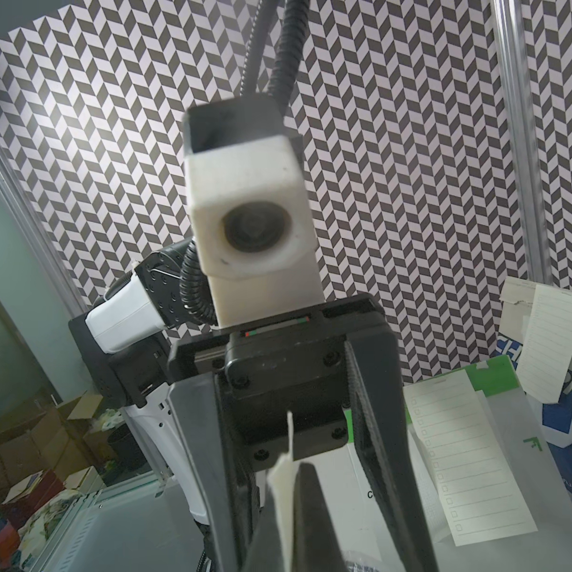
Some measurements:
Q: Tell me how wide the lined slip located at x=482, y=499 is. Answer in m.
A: 0.063
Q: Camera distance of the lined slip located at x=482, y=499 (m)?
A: 0.281
